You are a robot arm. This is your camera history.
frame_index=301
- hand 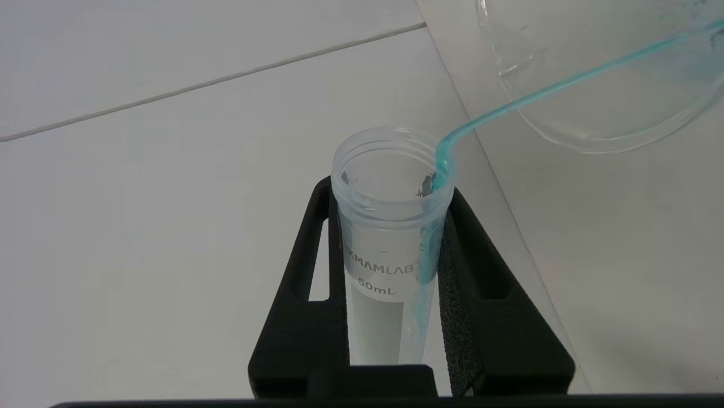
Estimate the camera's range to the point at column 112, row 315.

303 mm

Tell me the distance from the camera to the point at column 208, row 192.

329 mm

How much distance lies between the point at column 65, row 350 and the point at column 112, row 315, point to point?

43 mm

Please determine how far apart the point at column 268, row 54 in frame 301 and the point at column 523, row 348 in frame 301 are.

359 mm

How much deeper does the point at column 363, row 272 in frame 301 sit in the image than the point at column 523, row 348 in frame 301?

47 mm

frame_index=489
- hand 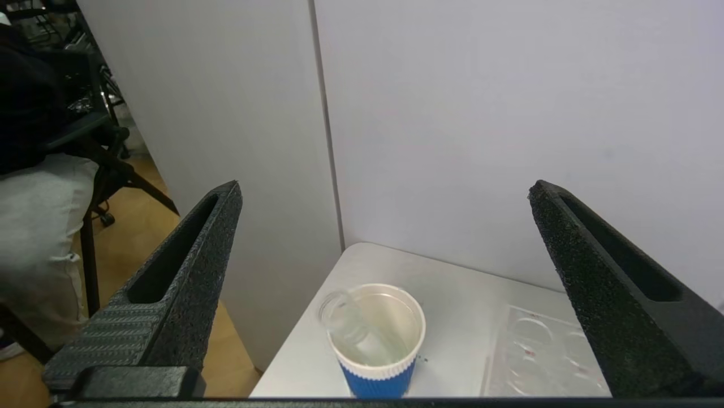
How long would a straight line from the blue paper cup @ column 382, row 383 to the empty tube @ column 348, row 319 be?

57 mm

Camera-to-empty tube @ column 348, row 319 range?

311 mm

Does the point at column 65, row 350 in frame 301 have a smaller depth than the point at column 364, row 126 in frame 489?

yes

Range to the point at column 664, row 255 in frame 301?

211 mm

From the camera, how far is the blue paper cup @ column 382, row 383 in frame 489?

282 mm

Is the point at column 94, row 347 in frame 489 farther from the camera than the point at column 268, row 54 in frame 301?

no

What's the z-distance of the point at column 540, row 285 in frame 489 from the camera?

414 mm

